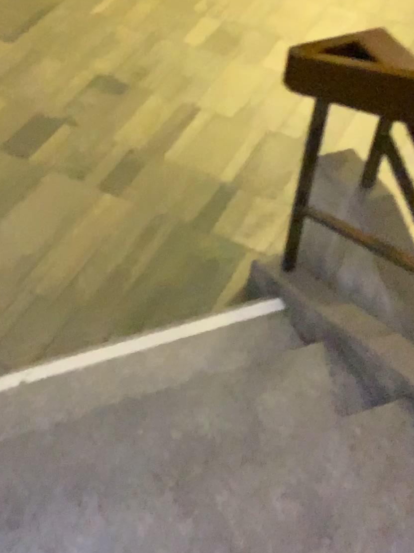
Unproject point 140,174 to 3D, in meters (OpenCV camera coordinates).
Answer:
(-0.28, -0.43, 3.29)

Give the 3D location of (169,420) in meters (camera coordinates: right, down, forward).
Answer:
(-0.10, 0.39, 2.18)

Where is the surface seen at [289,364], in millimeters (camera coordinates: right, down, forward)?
(246, 264, 2438)

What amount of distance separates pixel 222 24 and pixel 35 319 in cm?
216

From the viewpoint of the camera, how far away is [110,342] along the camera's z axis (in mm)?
2665

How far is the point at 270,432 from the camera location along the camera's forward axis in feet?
6.99

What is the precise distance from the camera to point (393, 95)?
6.01ft

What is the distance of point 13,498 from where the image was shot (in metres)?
1.96

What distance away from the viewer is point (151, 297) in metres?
2.84

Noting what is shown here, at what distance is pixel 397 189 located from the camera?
2349mm

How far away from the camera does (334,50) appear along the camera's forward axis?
2241 millimetres

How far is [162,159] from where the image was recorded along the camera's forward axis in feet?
11.1

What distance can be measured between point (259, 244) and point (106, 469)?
129cm

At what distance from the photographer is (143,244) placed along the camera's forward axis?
9.91ft

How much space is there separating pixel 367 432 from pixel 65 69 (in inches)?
96.4
